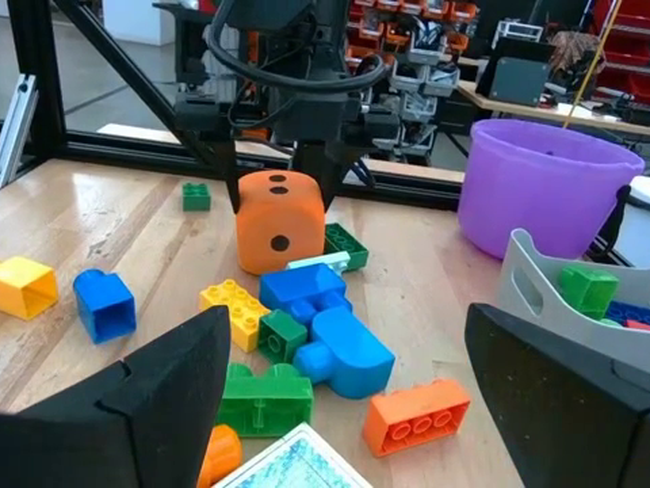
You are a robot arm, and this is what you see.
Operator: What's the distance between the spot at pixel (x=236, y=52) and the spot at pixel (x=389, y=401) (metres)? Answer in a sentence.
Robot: The direct distance between the spot at pixel (x=236, y=52) and the spot at pixel (x=389, y=401) works out to 0.235 m.
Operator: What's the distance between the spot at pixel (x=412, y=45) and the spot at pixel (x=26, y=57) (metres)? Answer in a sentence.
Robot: The direct distance between the spot at pixel (x=412, y=45) and the spot at pixel (x=26, y=57) works out to 1.746 m.
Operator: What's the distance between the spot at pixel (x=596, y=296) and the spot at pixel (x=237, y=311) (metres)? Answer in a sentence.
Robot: The direct distance between the spot at pixel (x=596, y=296) and the spot at pixel (x=237, y=311) works out to 0.299 m.
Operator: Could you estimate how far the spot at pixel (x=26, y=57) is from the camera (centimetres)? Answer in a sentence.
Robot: The camera is separated from the spot at pixel (x=26, y=57) by 51.5 cm.
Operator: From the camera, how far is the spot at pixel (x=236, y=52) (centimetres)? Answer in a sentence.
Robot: The spot at pixel (x=236, y=52) is at a depth of 27.0 cm.
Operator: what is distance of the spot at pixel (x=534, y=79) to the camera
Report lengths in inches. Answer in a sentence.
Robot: The estimated depth of the spot at pixel (x=534, y=79) from the camera is 78.3 in.
